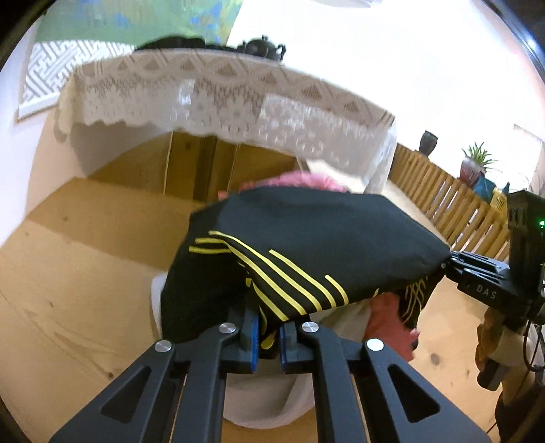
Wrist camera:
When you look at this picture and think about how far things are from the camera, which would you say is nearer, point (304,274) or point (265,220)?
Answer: point (304,274)
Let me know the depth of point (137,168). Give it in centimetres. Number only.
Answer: 72.4
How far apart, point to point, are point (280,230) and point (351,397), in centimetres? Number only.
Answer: 11.3
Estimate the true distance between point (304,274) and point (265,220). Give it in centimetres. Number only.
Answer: 5.7
